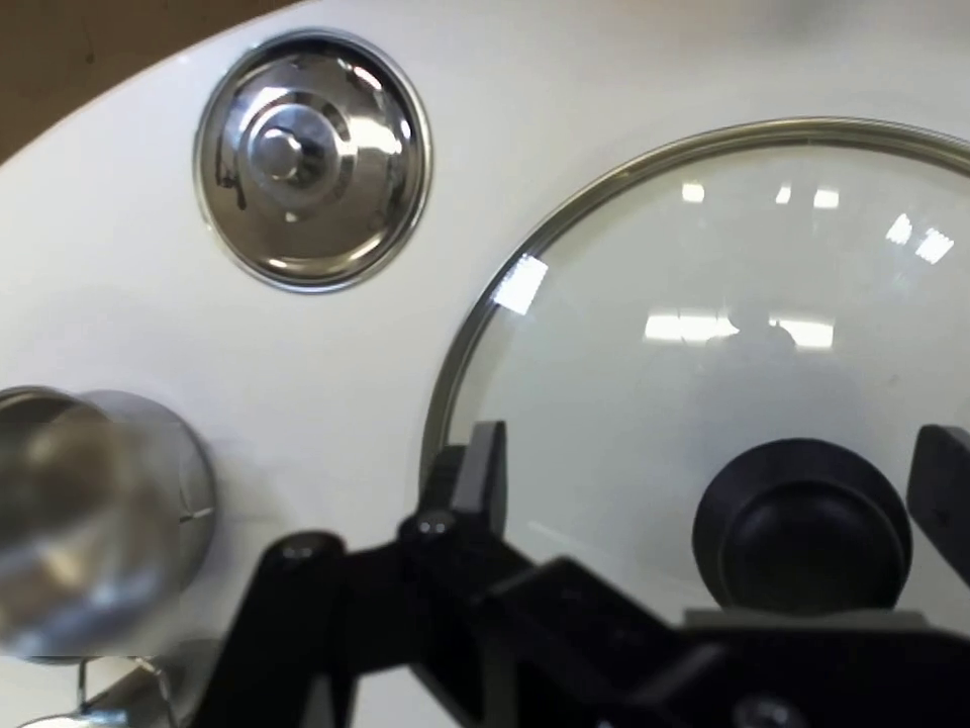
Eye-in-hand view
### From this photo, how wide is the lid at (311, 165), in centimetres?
9.2

